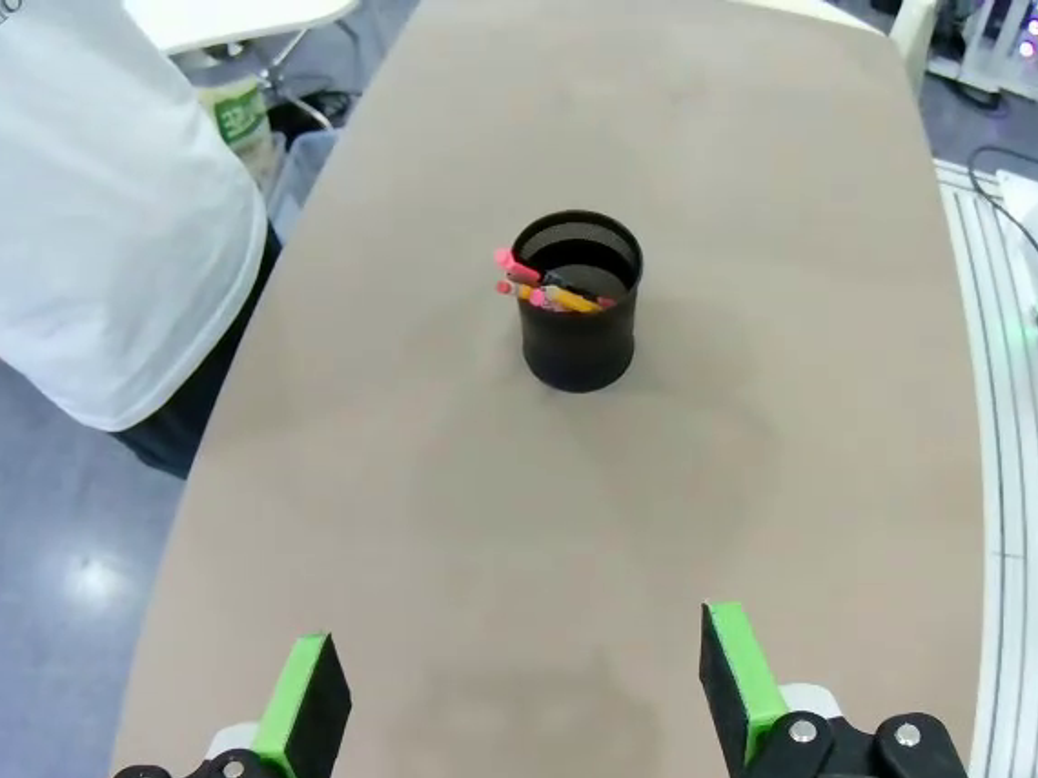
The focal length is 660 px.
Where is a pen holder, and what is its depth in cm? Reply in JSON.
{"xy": [574, 350], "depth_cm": 42.2}
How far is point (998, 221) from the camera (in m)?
0.651
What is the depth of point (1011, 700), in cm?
45.6
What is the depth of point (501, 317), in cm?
50.2
